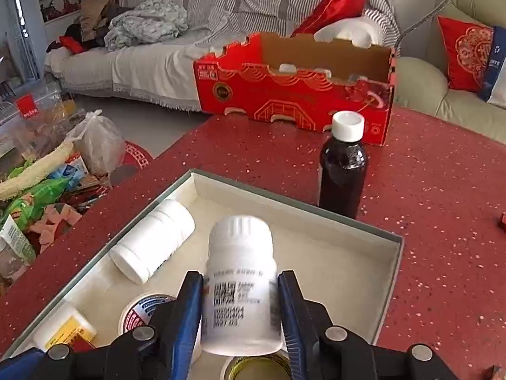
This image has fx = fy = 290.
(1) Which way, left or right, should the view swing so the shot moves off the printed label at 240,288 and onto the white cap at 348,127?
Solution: right
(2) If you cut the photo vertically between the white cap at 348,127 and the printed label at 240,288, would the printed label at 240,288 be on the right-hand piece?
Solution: no
